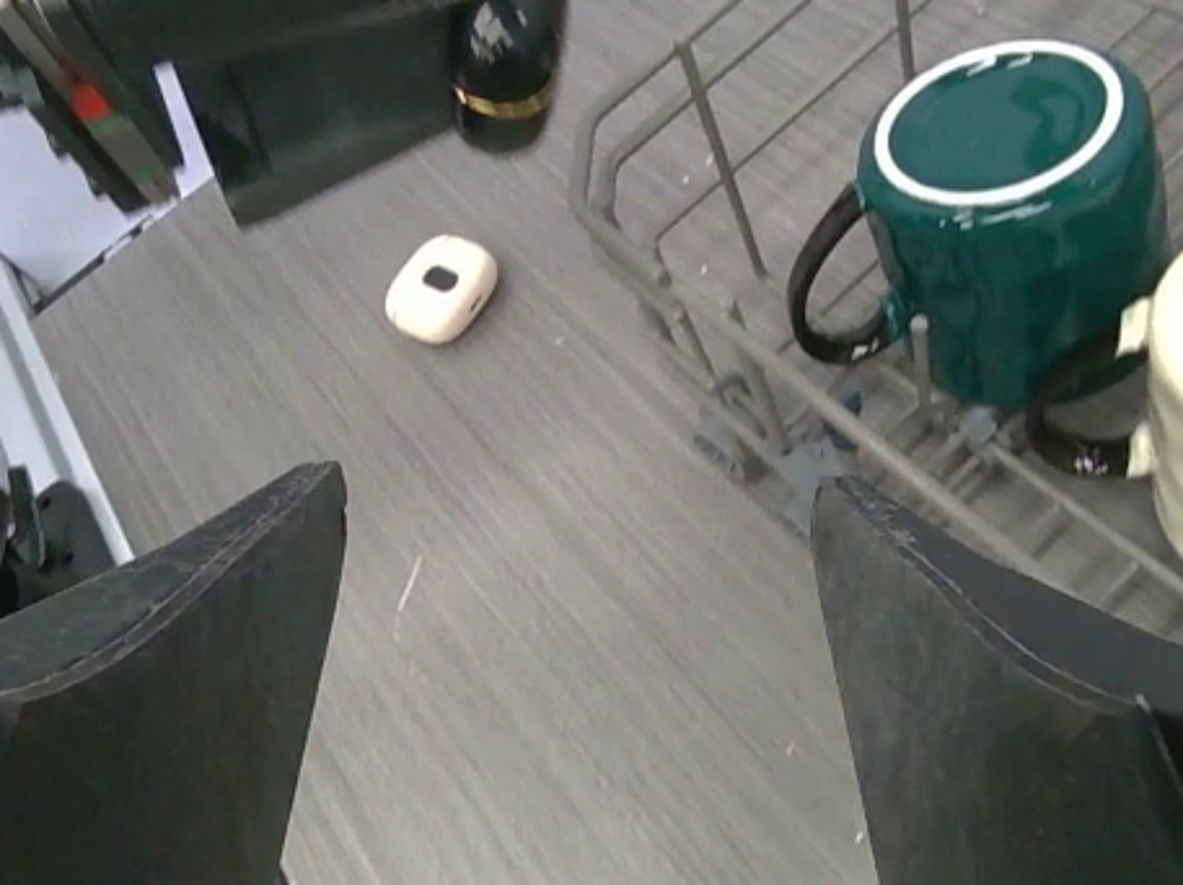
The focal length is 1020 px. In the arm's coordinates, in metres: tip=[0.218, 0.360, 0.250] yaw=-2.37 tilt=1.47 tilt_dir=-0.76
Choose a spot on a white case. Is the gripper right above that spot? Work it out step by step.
White case: pixel (441, 288)
Where the gripper would land: (807, 810)
Offset right in the picture: about -0.138 m
Offset up in the picture: about 0.228 m
Picture right, in the arm's axes = (cos(yaw), sin(yaw)) = (cos(-2.37), sin(-2.37)) = (-0.717, -0.697)
Picture up, in the arm's axes = (-sin(yaw), cos(yaw)) = (0.697, -0.717)
Move = offset right * picture right + offset up * picture up = -0.138 * (-0.717, -0.697) + 0.228 * (0.697, -0.717) = (0.258, -0.067) m
Target = tip + move = (0.218, 0.360) + (0.258, -0.067) = (0.476, 0.293) m
Length of the move = sqrt(0.258^2 + (-0.067)^2) = 0.267 m
Lined up (within 0.02 m)? 0.267 >= 0.02, so no
